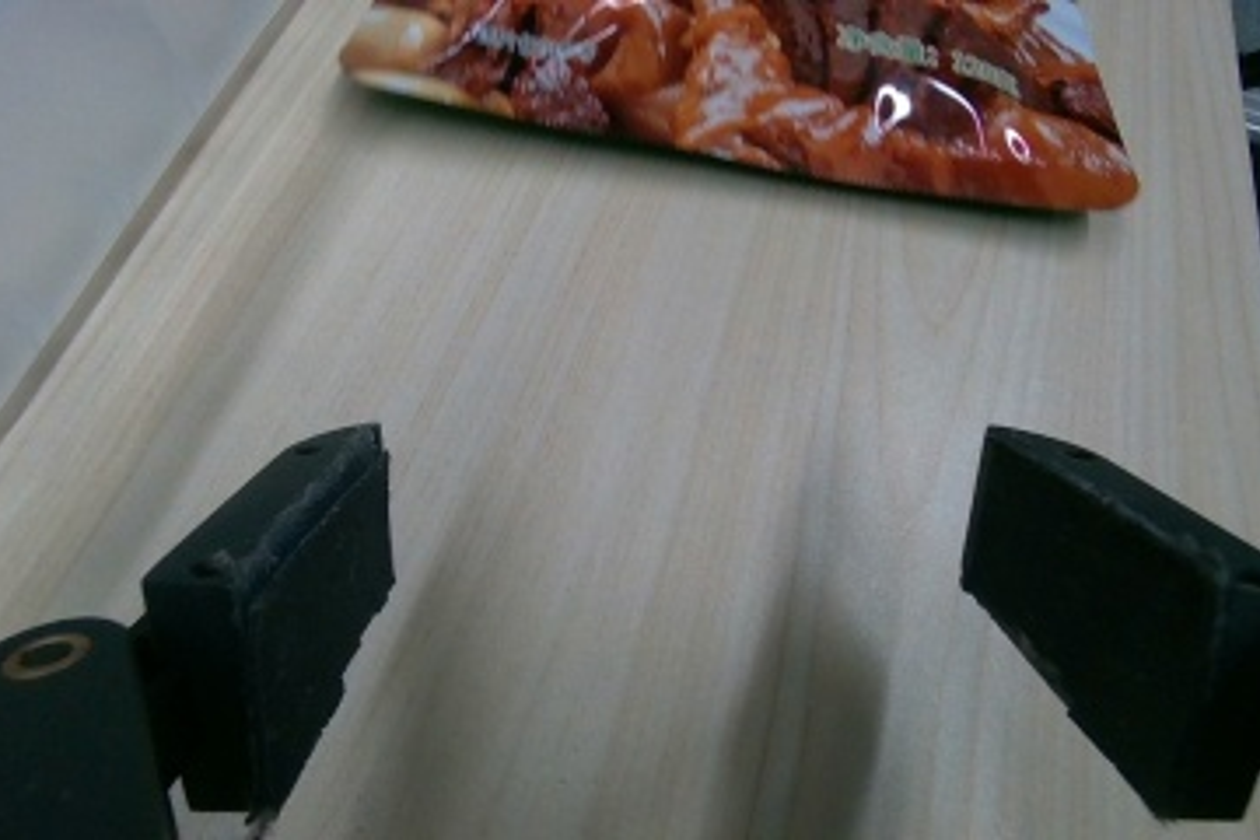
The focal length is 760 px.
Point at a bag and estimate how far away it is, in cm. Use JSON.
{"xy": [747, 78], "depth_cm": 16.0}
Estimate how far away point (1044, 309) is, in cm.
15.0
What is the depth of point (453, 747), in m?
0.10
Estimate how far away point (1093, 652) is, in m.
0.08
